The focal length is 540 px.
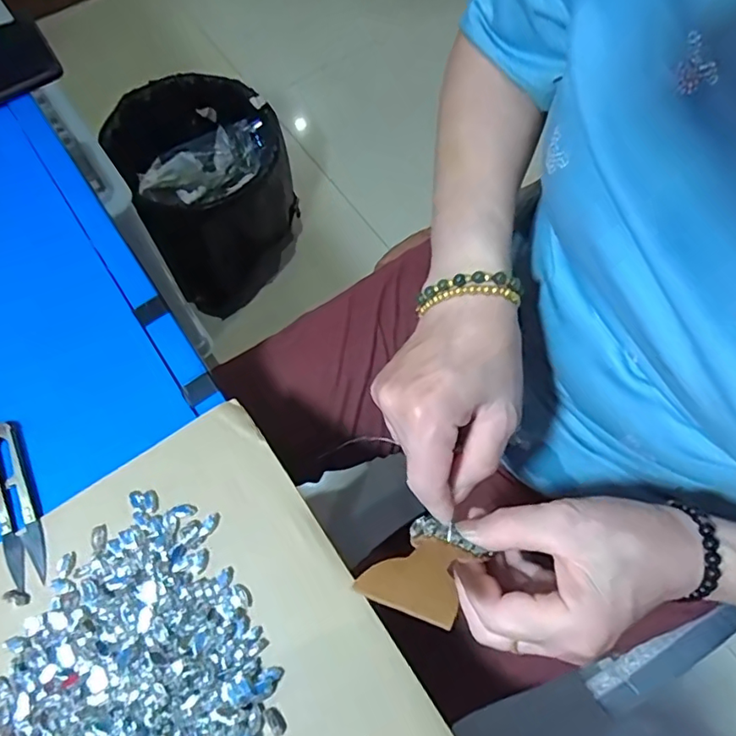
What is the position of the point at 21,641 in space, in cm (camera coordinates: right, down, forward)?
(-19.3, 15.2, 28.7)

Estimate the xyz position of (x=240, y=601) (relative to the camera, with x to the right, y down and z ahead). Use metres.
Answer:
(-0.074, 0.134, 0.302)

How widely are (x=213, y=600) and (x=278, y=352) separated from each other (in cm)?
21.3

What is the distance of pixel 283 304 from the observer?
1.145 meters

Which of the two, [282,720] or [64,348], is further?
[64,348]

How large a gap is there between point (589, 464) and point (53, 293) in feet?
1.426

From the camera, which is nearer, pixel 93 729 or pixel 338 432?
pixel 93 729

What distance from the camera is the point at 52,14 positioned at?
1.197 m

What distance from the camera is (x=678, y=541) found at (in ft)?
0.846

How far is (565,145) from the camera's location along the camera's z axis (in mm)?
249

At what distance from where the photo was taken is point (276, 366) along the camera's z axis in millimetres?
442

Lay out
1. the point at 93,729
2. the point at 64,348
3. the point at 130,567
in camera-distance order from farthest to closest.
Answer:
the point at 64,348
the point at 130,567
the point at 93,729

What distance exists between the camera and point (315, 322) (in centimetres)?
46.9

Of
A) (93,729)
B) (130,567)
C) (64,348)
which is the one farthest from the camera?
(64,348)

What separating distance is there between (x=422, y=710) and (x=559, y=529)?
0.132 meters

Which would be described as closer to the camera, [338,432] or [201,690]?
[201,690]

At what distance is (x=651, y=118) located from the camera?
0.212 metres

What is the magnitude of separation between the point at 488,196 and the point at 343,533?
2.325 feet

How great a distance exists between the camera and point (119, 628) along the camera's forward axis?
0.285 meters

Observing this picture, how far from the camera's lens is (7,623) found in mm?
292

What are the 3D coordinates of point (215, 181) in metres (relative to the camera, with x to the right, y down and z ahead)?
(-0.278, -0.337, 0.958)

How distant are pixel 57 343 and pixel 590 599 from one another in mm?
426

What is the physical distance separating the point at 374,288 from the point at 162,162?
59.7cm
